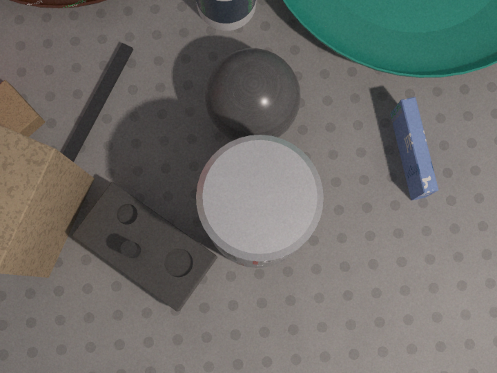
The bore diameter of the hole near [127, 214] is 0.6 inches.
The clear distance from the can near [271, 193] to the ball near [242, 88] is 0.4 inches.
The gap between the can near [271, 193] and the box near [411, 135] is 3.0 inches.
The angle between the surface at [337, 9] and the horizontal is 20°.
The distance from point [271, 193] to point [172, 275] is 4.7 inches.
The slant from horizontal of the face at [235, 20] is 90°.
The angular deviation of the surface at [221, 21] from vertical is 0°.
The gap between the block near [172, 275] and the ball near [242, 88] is 2.8 inches.
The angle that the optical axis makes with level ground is 81°.
